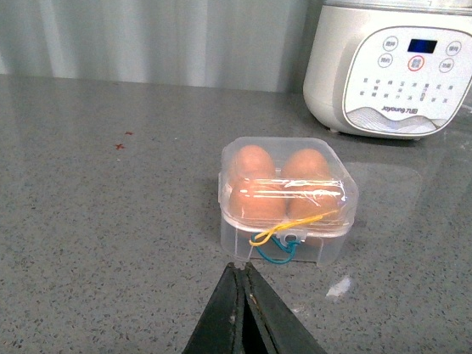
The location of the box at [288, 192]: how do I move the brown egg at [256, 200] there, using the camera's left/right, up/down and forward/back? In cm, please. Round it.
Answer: 2 cm to the right, then 1 cm up, then 0 cm back.
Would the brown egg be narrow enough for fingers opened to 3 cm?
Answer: No.
